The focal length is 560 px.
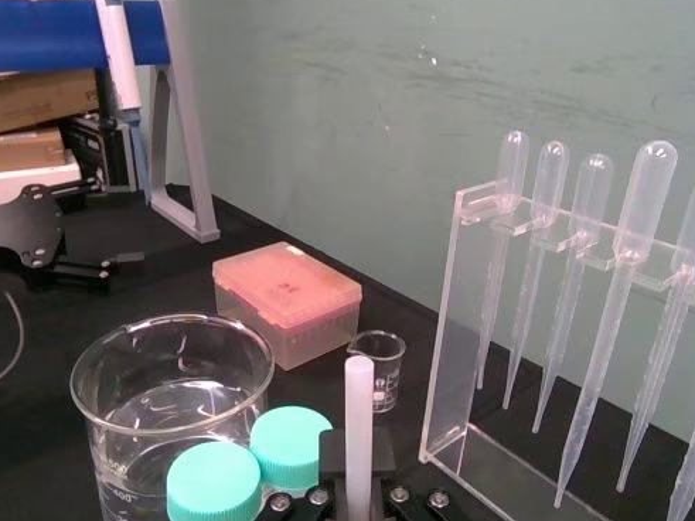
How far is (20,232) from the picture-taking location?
371mm

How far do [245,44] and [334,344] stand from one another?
865 millimetres

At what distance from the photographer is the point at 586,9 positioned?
630 mm

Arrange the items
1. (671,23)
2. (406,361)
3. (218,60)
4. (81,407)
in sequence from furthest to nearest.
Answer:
(218,60), (671,23), (406,361), (81,407)

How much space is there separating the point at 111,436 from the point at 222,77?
3.734 feet

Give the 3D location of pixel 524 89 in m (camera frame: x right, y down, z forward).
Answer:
(0.224, -0.217, 0.713)

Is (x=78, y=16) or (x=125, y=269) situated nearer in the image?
(x=125, y=269)

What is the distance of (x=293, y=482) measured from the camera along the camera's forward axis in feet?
0.699

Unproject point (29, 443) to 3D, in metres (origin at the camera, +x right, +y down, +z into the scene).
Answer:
(-0.217, 0.125, 0.370)

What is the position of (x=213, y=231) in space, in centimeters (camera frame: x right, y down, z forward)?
(-16.7, -3.6, 68.2)

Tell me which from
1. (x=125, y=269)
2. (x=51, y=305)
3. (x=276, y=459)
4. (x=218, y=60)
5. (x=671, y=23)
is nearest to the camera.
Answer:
(x=276, y=459)

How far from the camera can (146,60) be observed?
23.86 inches

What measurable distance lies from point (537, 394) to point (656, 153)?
27.5cm

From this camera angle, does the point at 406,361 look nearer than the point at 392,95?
Yes

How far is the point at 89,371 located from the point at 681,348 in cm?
63.9

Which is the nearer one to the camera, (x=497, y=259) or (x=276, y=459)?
(x=276, y=459)

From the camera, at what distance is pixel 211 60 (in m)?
1.259

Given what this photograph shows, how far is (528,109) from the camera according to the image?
71.5cm

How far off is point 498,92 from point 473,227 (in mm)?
498

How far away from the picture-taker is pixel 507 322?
29.42 inches

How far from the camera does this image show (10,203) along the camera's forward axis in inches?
15.25

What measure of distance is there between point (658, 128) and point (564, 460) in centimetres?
45.3

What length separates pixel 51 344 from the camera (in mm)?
474
